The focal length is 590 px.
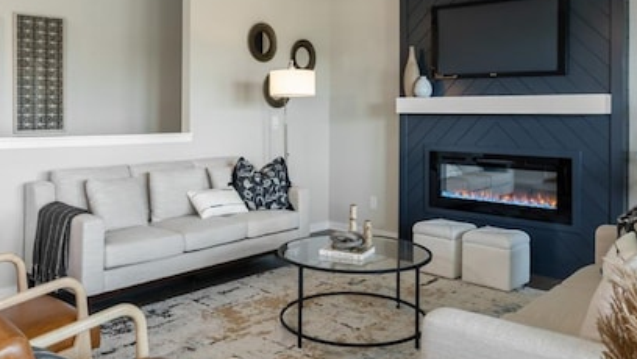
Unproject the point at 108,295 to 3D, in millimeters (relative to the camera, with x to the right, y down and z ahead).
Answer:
(-1340, 740, 3811)

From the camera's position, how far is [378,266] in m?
3.26

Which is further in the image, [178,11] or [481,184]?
[178,11]

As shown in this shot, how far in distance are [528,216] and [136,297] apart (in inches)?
122

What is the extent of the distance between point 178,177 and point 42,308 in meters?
2.13

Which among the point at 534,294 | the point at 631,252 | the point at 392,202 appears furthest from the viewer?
the point at 392,202

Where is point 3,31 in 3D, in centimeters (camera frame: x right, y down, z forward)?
(-260, -122, 484)

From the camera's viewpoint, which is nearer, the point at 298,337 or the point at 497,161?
the point at 298,337

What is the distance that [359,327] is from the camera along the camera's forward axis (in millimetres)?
3506

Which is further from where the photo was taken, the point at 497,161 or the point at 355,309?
the point at 497,161

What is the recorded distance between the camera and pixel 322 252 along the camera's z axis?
11.3 ft

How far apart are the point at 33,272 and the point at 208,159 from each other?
1711 mm

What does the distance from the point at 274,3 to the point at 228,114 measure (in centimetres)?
122

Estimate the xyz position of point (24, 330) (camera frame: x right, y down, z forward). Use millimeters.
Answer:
(-1194, 610, 2424)

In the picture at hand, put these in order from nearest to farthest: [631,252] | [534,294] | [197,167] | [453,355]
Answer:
[453,355], [631,252], [534,294], [197,167]

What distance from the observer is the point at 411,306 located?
382cm

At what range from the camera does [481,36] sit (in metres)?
4.96

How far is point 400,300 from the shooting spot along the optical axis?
3883 millimetres

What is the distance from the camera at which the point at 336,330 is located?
3.46m

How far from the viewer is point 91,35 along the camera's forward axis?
5440 mm

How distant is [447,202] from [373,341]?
2.32 metres

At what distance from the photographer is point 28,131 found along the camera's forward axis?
507 centimetres

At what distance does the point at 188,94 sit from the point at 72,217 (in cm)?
177
